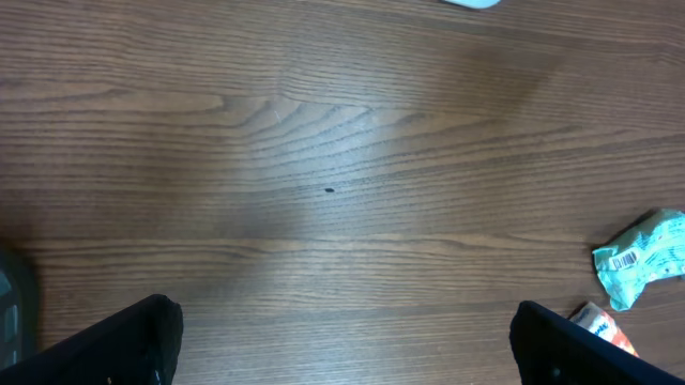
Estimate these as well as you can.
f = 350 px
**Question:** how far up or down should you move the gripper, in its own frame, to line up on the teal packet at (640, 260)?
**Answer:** Go 15.8 centimeters down.

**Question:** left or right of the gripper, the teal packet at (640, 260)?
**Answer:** Hmm, right.

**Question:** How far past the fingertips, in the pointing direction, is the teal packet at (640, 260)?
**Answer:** 23.5 centimeters from the fingertips.

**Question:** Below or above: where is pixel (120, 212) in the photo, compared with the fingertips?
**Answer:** In the photo, pixel (120, 212) is above the fingertips.

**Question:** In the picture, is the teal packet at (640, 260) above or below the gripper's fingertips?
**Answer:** In the picture, the teal packet at (640, 260) is above the gripper's fingertips.

